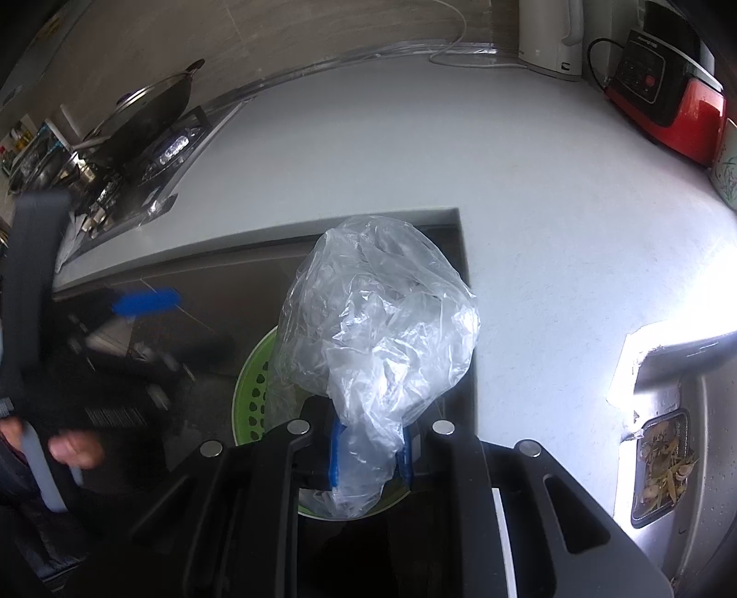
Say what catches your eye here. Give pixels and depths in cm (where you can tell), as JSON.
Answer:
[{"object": "gas stove", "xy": [152, 156], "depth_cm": 43.3}, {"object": "white electric kettle", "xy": [550, 37]}, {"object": "crumpled clear plastic bag", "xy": [373, 322]}, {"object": "glass lid", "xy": [139, 96]}, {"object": "steel sink", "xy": [691, 413]}]

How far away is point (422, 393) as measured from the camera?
0.083m

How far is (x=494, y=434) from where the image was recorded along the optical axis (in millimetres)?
126

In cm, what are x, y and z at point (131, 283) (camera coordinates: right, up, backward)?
(-41.8, 3.5, -37.2)

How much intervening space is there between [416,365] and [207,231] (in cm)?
27.8

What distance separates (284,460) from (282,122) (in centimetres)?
46.9

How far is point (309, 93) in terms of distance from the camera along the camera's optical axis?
0.430 m

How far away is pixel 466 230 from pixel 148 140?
25.53 inches

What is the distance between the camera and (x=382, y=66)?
449mm

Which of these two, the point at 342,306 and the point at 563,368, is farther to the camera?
the point at 563,368

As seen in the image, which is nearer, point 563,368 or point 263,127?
point 563,368

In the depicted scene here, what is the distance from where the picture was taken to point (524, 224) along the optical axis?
0.182 metres

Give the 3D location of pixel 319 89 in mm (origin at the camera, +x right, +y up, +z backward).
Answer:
(-93, 412, -430)

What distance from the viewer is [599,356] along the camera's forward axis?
0.127 m

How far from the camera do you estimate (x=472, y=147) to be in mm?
238

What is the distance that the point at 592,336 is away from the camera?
0.439 feet

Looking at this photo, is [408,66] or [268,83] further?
[268,83]

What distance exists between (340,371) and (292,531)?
0.050m
